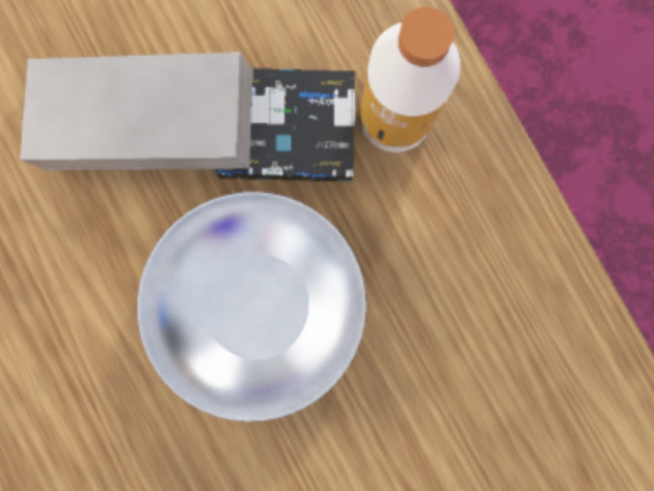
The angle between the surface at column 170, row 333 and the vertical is 51°.
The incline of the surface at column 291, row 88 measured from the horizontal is 0°.
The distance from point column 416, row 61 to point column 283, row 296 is 21.2cm.
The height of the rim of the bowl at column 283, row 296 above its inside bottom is 3.9cm.
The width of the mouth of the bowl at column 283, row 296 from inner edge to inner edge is 15.2cm.
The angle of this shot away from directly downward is 6°.
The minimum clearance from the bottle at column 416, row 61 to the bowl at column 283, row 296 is 7.3cm.
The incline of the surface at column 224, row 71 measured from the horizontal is 10°.
